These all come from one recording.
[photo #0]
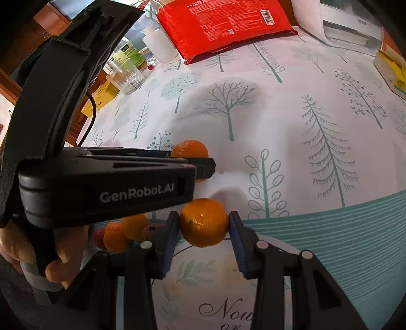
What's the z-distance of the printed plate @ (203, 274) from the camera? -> 0.130 m
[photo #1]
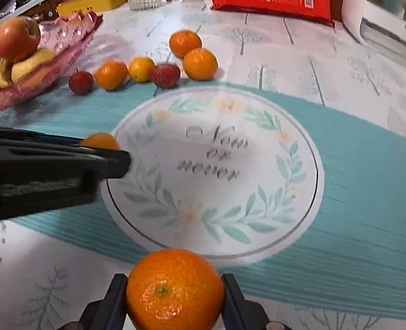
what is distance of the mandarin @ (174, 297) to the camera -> 0.094 m
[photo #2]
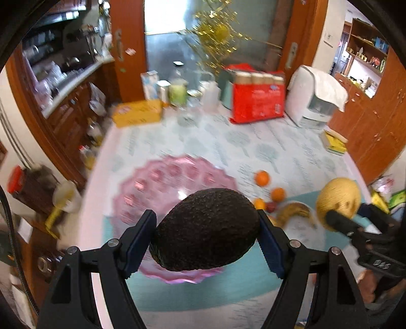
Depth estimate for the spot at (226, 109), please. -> 0.649 m
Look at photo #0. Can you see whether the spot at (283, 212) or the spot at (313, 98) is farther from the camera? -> the spot at (313, 98)
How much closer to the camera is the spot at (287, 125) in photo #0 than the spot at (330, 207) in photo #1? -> 0.041 m
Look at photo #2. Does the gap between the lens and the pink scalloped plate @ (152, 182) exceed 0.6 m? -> no
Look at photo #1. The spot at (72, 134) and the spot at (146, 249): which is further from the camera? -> the spot at (72, 134)
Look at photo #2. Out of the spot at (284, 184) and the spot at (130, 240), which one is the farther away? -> the spot at (284, 184)
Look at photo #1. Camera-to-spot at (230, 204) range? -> 0.192 m
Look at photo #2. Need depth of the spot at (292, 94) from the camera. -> 0.584 m
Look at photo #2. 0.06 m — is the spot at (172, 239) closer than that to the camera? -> no
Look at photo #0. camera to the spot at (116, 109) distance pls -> 0.346 m
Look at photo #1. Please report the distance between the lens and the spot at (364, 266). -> 0.160 m
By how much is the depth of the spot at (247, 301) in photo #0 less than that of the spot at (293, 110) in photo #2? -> 0.506 m
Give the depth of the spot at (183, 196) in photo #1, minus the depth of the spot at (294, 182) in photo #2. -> -0.250 m
